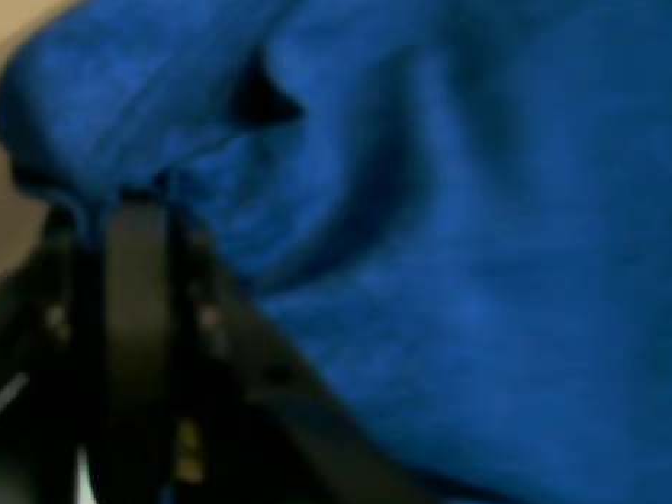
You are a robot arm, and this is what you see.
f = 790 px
Say whether pixel column 484, row 263 sits closer to the lens than pixel column 111, row 37 does.
(A) No
(B) Yes
Answer: A
Say whether pixel column 378, row 137 sits closer to the lens than pixel column 662, row 269 does.
(A) No
(B) Yes
Answer: B
Say whether pixel column 488, row 378 sits closer to the lens than pixel column 47, row 131 does.
(A) Yes
(B) No
Answer: B
Determine the distance from pixel column 378, row 137 to pixel column 488, row 378.
(A) 82 mm
(B) 57 mm
Answer: B
If I drew a straight line from pixel column 47, row 131 to pixel column 662, row 269, how long would it be?
(A) 451 mm
(B) 206 mm
(C) 139 mm
(D) 305 mm
Answer: C
